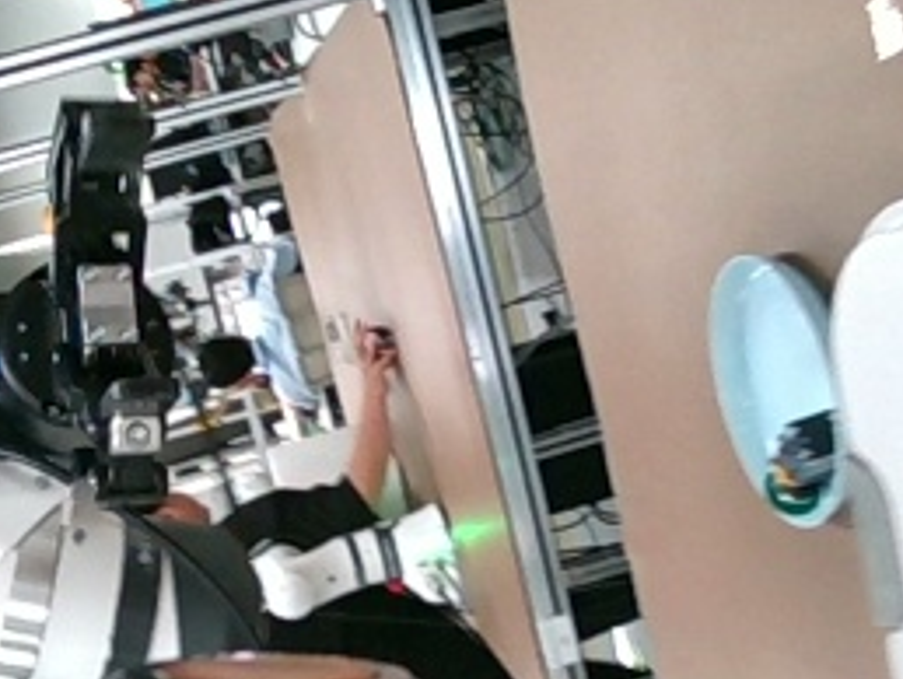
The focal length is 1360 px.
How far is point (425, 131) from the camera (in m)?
2.01
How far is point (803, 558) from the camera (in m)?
0.98
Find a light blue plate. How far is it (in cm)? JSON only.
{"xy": [768, 372], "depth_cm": 91.9}
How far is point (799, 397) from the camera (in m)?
0.87
